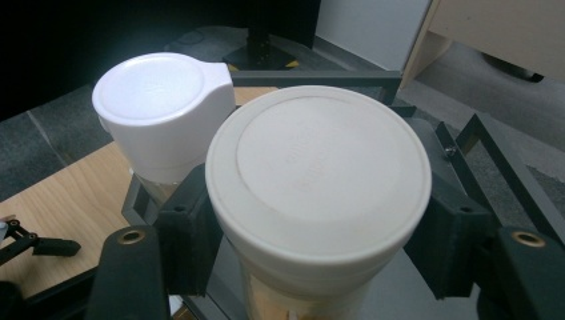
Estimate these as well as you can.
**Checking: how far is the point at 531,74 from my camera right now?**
1.69 m

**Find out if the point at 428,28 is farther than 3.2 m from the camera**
no

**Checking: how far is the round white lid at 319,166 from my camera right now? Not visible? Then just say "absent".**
0.07 m

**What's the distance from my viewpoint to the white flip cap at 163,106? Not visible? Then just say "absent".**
0.13 m

